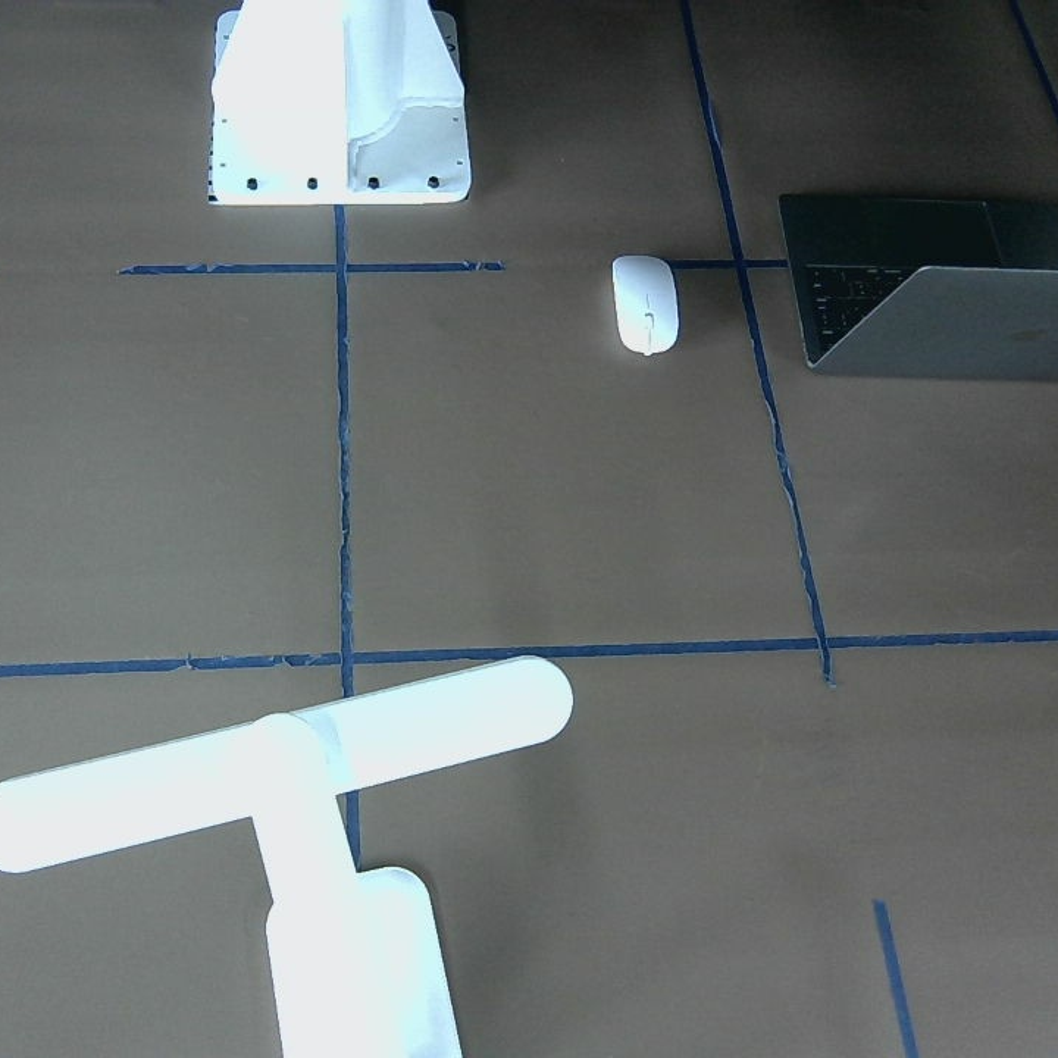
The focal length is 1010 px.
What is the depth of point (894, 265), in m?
1.017
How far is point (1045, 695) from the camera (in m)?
0.848
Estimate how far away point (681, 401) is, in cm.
95.7
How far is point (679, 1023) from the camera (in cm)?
73.4
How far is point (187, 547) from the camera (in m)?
0.872
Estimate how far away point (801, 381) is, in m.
0.968
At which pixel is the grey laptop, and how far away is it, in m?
(913, 288), 0.789 m
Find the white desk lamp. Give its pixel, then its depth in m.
(356, 961), 0.420 m
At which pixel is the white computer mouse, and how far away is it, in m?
(644, 287), 0.975 m
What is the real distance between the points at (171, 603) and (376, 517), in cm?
18.9
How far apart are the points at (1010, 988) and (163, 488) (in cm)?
77.5
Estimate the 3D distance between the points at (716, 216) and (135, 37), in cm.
66.2
